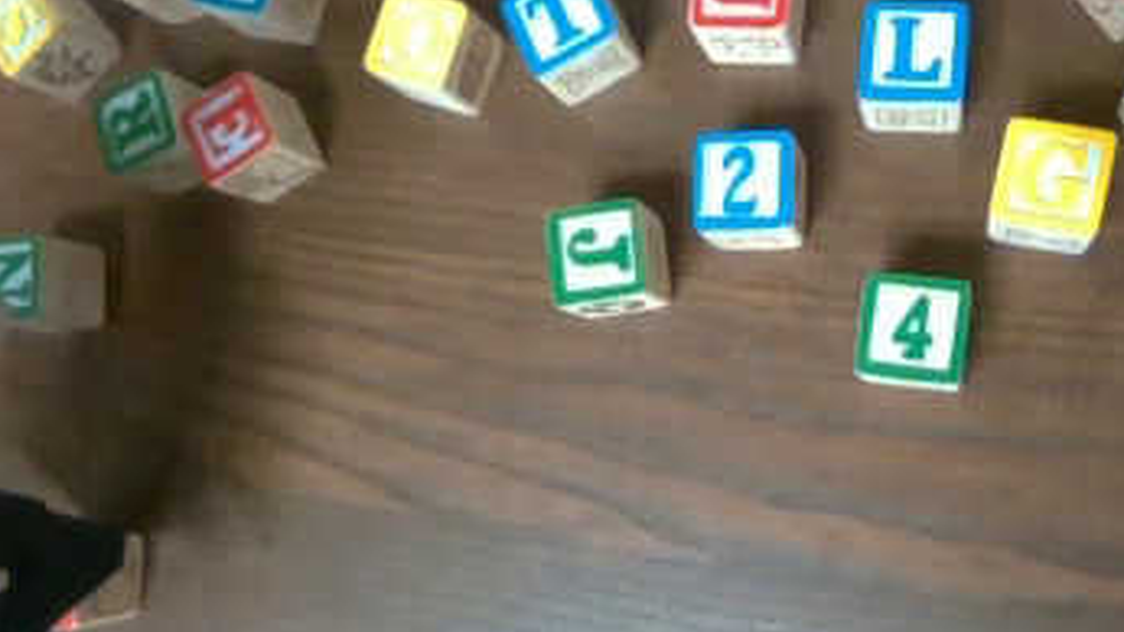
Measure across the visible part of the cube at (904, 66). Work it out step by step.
True size ≈ 3.0 cm
Edge pixels: (861, 66), (965, 66)
Size in pixels = 965 - 861 = 104 px
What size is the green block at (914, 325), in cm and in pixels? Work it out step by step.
True size ≈ 3.1 cm
Edge pixels: (908, 386), (920, 280)
Size in pixels = √((920 - 908)² + (386 - 280)²) = 107 px
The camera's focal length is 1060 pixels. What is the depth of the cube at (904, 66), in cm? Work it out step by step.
Depth = focal length × true size / size in pixels = 1060 × 3.0 / 104 = 30.6 cm
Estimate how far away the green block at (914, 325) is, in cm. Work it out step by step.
Depth = focal length × true size / size in pixels = 1060 × 3.1 / 107 = 30.7 cm
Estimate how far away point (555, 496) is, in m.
0.351
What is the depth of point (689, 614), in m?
0.339
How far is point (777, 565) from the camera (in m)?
0.334
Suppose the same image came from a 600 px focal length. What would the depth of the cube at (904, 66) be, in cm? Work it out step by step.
Depth = focal length × true size / size in pixels = 600 × 3.0 / 104 = 17.3 cm
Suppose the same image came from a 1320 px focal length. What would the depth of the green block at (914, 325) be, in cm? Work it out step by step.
Depth = focal length × true size / size in pixels = 1320 × 3.1 / 107 = 38.2 cm
